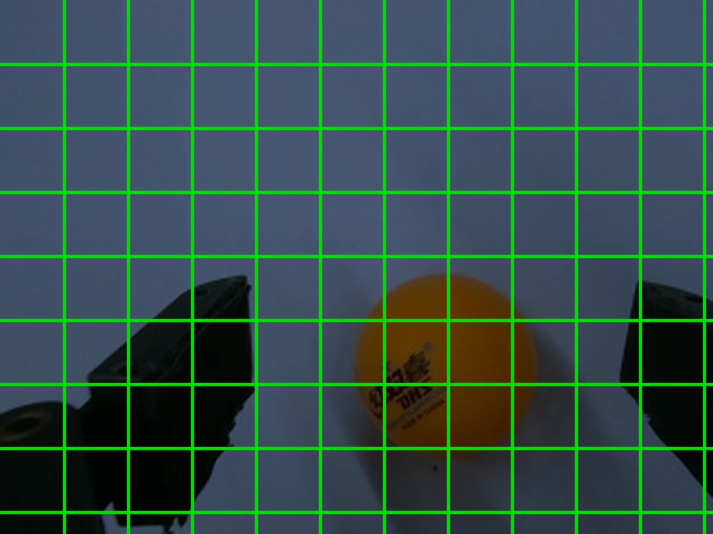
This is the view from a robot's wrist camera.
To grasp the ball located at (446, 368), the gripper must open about 3.9 centimeters.
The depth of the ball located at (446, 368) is 9.5 centimeters.
